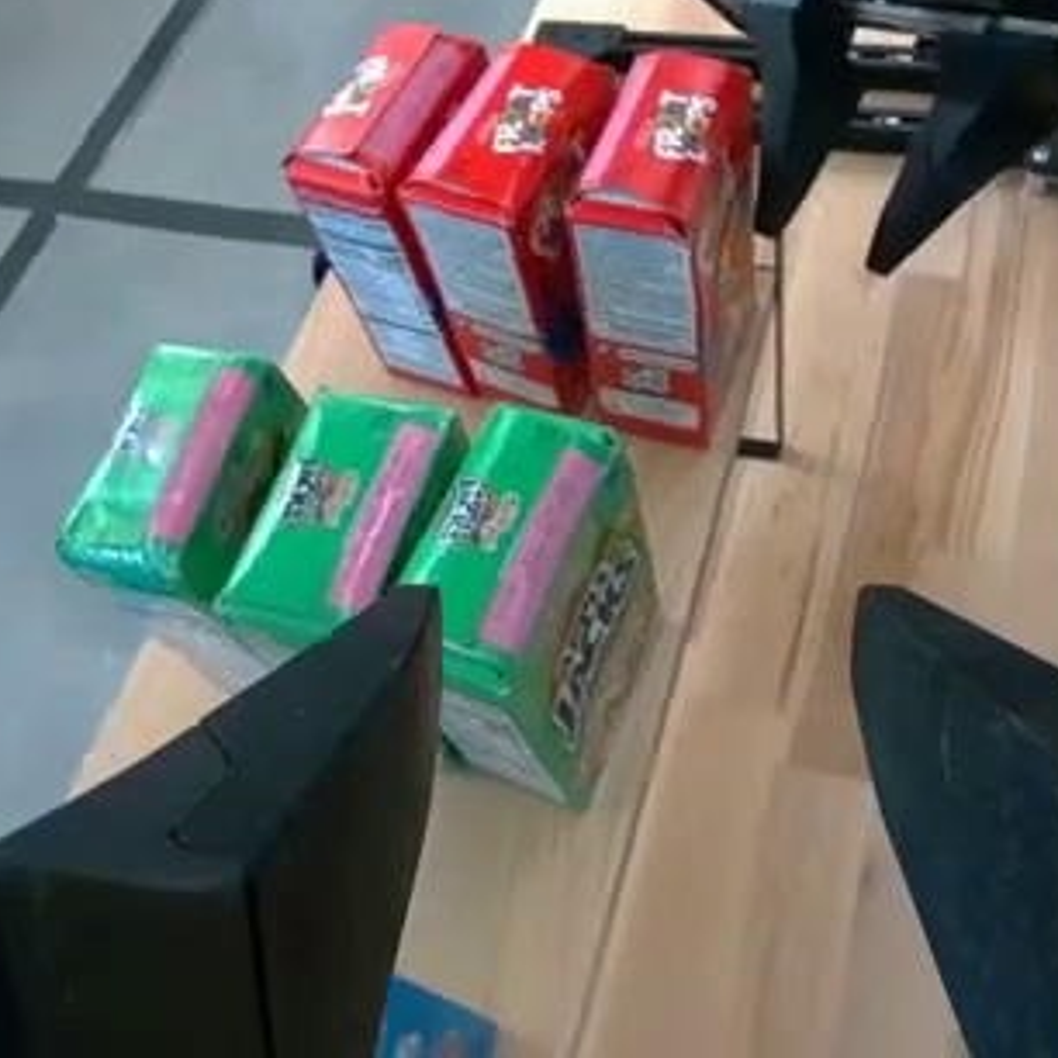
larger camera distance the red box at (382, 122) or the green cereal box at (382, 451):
The red box
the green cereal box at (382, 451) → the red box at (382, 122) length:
13cm
